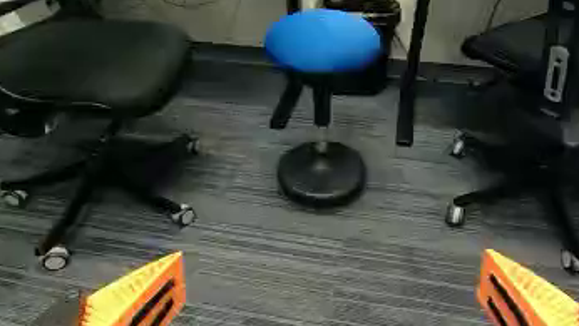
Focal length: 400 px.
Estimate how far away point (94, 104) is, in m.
0.922
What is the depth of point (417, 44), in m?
1.737
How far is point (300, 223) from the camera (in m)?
1.338
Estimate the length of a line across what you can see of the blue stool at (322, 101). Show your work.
Actual span ≈ 61.6 cm
Edges: (322, 9), (322, 206)
Span in the image = 206 - 9 = 197 px
